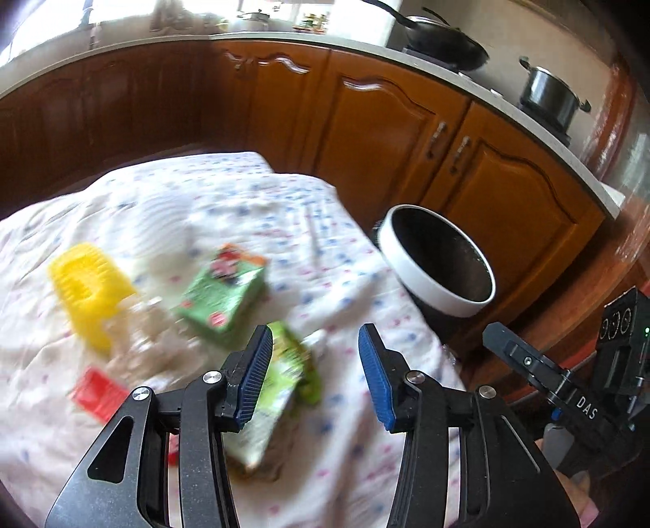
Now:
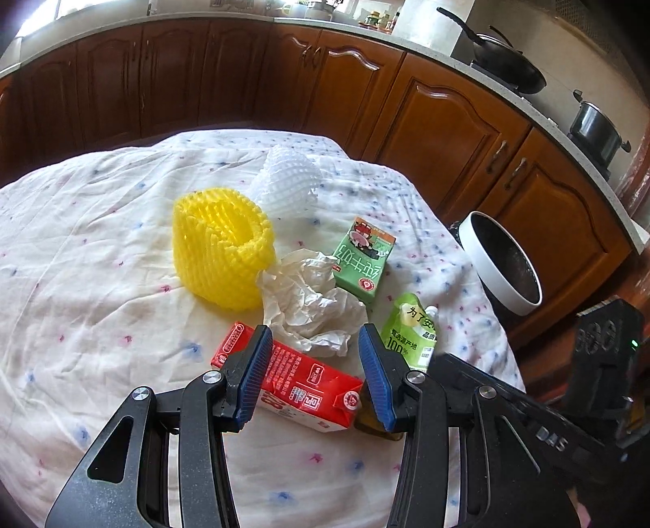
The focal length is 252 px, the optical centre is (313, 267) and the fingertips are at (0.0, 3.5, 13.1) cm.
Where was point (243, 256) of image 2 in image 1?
[88, 307]
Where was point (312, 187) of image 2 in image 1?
[179, 220]
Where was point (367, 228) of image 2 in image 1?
[234, 253]
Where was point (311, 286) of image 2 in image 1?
[142, 330]
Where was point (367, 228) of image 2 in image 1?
[233, 254]
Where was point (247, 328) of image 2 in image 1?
[99, 371]
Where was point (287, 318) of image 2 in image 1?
[127, 361]
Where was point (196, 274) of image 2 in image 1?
[76, 323]
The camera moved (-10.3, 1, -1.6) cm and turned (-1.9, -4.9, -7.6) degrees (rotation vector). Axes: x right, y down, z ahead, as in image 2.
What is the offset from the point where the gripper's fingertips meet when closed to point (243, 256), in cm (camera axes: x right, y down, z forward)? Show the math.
Match in image 1: (88, 307)
Lens distortion: too large to triangulate
Depth: about 14.5 cm
Right of the camera = (x - centre x) * depth / focal length = (243 - 313) * 14.5 / 252 = -4.0 cm
Down from the camera = (y - centre y) * depth / focal length = (256 - 267) * 14.5 / 252 = -0.6 cm
Offset = (right, down, depth) - fingertips = (-4.0, -0.6, 14.5) - (0.0, 3.5, 13.1) = (-4.0, -4.1, 1.4) cm
If I closed now, would that point be between the fingertips? no
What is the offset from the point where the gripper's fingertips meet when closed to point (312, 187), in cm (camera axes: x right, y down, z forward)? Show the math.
Match in image 1: (179, 220)
Lens distortion: too large to triangulate
Depth: about 23.6 cm
Right of the camera: about -0.1 cm
Down from the camera: about -7.7 cm
Offset = (right, down, depth) - fingertips = (-0.1, -7.7, 23.6) - (0.0, 3.5, 13.1) = (-0.1, -11.2, 10.5) cm
If I closed now, would that point be between the fingertips? no
